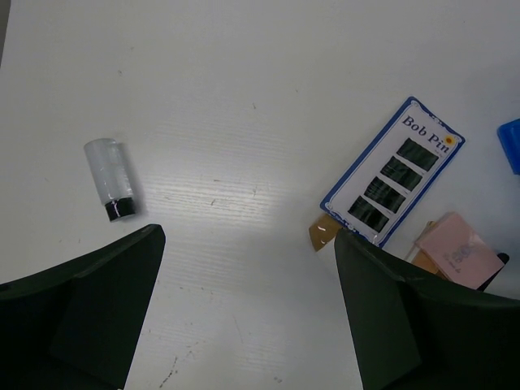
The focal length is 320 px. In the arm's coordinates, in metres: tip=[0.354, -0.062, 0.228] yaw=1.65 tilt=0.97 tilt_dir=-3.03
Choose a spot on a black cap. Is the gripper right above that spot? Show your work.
Black cap: at (122, 207)
Going straight down, the gripper lands at: (262, 229)
Gap right in the image ≈ -0.154 m
Gap up in the image ≈ 0.023 m
Image right, in the arm's axes = (cos(yaw), sin(yaw)) = (cos(1.65), sin(1.65)) = (-0.079, 0.997)
Image up, in the arm's axes = (-sin(yaw), cos(yaw)) = (-0.997, -0.079)
Move = gap right × image right + gap up × image up = -0.154 × (-0.079, 0.997) + 0.023 × (-0.997, -0.079) = (-0.011, -0.155) m
Target = tip + move = (0.354, -0.062) + (-0.011, -0.155) = (0.343, -0.217) m
Distance to move = √((-0.011)² + (-0.155)²) = 0.155 m
Lined up (within 0.02 m)? 0.155 ≥ 0.02, so no
